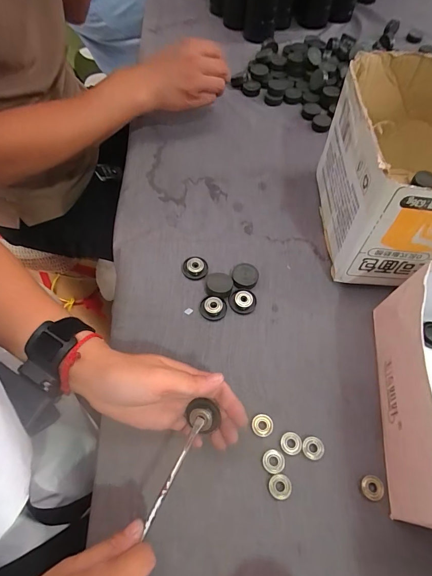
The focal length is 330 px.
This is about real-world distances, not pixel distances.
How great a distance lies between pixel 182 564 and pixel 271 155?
556mm

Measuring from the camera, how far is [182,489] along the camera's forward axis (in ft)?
0.954

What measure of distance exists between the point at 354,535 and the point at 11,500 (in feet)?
0.943

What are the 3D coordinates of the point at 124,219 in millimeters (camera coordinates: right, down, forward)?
(-129, -93, 468)

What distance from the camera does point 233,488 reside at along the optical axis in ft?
0.972

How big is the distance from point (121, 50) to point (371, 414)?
1.553m

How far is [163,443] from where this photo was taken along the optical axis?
30.6 centimetres

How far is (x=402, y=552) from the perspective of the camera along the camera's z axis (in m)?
0.278

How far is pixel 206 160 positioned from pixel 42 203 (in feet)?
0.958

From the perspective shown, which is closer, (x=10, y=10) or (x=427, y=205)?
(x=427, y=205)

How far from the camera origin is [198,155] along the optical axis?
544 mm

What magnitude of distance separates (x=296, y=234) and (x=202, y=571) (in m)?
0.385

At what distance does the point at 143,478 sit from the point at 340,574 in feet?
0.630

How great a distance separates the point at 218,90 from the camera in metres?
0.527

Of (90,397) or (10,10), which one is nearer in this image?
(90,397)

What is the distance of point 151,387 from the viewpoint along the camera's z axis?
0.249 m

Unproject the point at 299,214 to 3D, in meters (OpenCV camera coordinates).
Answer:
(0.118, -0.101, 0.476)

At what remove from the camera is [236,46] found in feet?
2.511

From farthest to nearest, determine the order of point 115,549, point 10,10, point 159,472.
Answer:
1. point 10,10
2. point 159,472
3. point 115,549

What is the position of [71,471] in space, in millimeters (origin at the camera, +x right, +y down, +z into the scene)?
(-153, 195, 333)

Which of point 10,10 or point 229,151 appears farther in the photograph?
point 229,151

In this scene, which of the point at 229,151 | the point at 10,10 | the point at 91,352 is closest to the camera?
the point at 91,352

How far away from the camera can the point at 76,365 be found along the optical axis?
0.264m
